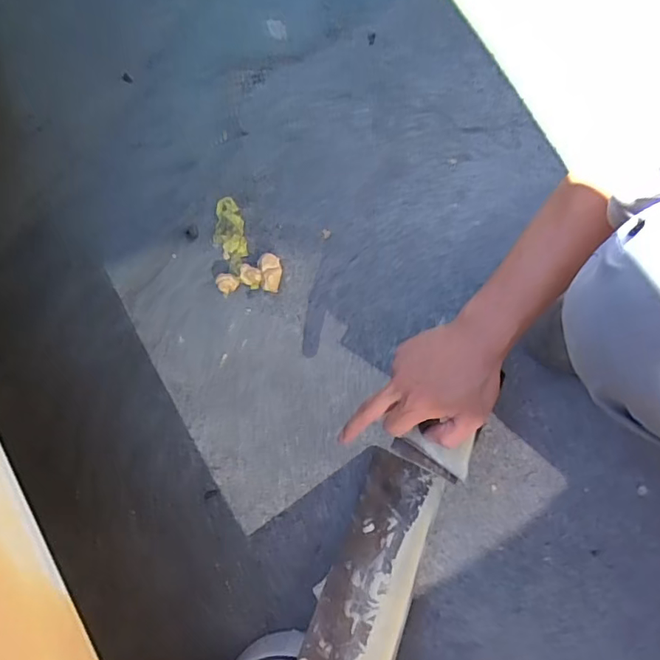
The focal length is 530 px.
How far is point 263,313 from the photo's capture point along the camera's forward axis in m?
0.644

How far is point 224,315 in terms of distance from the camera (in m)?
0.647

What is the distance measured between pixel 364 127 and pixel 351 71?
0.085 metres

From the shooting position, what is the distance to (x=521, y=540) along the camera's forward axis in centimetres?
57.8

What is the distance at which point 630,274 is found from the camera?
0.251m

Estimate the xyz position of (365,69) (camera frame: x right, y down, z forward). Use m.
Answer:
(0.047, -0.344, 0.711)

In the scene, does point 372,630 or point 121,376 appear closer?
point 372,630

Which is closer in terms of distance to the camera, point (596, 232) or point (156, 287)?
point (596, 232)

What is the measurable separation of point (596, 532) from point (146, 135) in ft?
2.349

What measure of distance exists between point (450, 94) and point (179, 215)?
1.253ft

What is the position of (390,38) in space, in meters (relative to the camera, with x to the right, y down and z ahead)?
(0.082, -0.392, 0.725)

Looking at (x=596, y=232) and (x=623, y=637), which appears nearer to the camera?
(x=596, y=232)

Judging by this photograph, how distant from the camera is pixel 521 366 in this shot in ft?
2.018

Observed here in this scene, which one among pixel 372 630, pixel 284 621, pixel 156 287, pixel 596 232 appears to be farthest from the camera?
pixel 156 287

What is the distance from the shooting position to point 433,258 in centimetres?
65.0

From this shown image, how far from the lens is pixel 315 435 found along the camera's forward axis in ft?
2.037

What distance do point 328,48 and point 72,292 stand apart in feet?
1.481

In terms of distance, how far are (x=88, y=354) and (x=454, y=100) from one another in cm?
55.5

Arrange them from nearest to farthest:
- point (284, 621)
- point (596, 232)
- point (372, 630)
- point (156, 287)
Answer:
1. point (596, 232)
2. point (372, 630)
3. point (284, 621)
4. point (156, 287)

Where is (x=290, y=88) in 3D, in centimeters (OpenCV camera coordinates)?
(-5.0, -31.0, 69.5)

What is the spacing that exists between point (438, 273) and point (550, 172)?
0.651 feet

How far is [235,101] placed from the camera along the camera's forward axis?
0.711m

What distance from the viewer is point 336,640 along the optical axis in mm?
495
